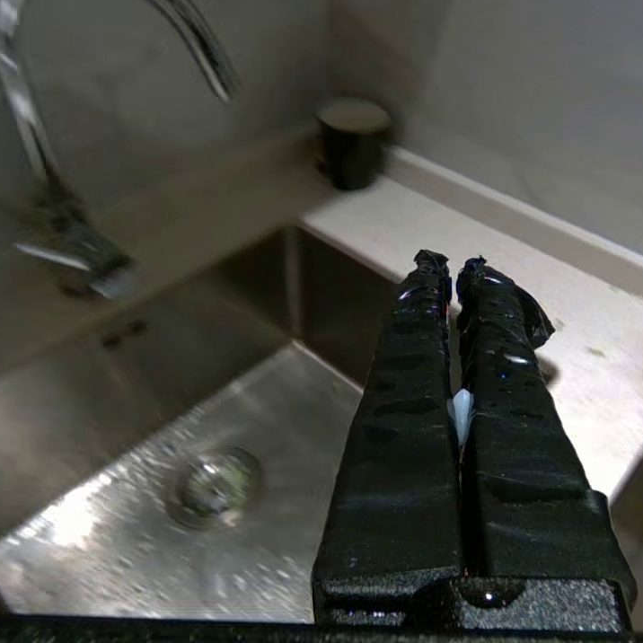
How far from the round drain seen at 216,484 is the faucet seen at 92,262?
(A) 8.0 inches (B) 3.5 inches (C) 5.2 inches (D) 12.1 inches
(D)
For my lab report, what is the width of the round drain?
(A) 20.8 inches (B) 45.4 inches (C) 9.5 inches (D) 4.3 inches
(D)
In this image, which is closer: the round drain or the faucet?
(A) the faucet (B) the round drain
(A)
